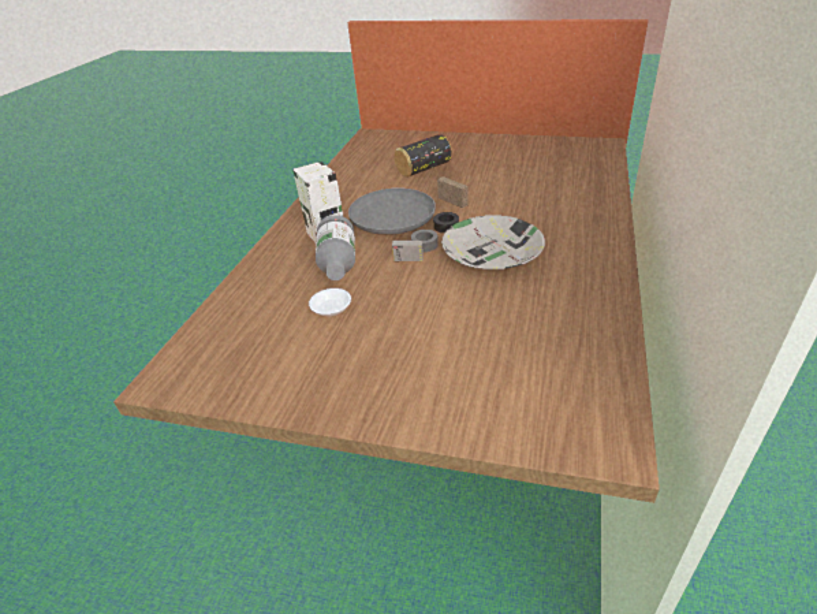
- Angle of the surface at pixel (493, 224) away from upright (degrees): 53
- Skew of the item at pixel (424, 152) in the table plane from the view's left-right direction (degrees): 36
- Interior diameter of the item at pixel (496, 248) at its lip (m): 0.17
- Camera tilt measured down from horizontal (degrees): 38
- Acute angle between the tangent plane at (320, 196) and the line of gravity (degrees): 0
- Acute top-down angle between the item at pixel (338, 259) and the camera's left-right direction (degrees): 84
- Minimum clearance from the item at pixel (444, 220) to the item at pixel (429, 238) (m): 0.03
